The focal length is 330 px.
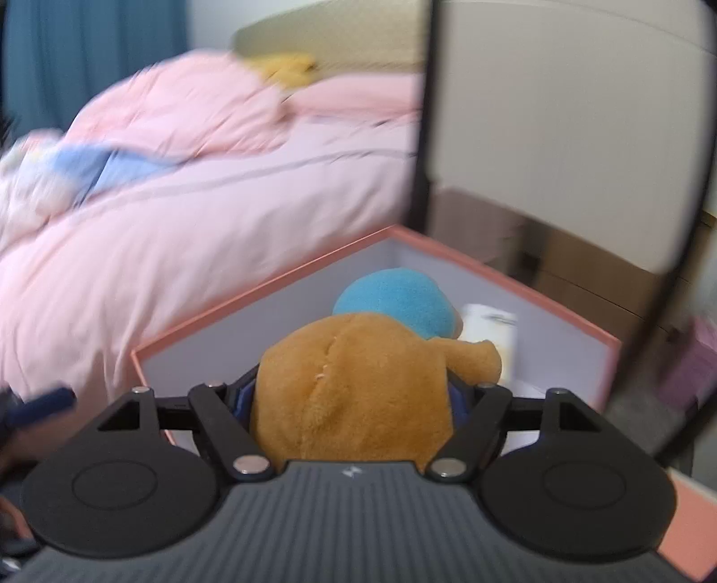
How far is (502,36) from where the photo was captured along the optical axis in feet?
0.769

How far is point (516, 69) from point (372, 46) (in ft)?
3.405

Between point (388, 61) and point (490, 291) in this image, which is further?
point (388, 61)

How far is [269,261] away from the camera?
12.63 inches

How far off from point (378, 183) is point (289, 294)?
193mm

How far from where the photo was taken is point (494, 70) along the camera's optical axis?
26.0 cm

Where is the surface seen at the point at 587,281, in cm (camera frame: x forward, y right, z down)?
(63.5, 55.7, -2.1)

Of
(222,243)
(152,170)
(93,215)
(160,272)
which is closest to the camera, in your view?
(160,272)

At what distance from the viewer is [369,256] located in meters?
0.402

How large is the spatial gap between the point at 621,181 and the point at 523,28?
173 millimetres

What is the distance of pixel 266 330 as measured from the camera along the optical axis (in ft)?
1.096

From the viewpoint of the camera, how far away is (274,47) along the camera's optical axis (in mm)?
1332

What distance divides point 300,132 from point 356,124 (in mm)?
129

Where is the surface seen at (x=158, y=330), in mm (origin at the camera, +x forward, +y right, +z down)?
(253, -162, 34)

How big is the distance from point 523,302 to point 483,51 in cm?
26.3

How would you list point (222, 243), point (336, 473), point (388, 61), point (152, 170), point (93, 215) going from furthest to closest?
point (388, 61), point (152, 170), point (93, 215), point (222, 243), point (336, 473)

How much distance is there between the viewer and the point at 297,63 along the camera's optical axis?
121.4 centimetres

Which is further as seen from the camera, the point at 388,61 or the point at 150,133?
the point at 388,61

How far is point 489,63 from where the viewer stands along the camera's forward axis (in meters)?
0.259

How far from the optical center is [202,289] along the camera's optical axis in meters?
0.280

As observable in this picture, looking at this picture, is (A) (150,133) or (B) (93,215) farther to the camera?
(A) (150,133)

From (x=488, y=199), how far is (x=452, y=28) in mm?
198

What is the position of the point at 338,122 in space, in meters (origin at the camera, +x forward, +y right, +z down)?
(0.727, -0.025, -0.400)
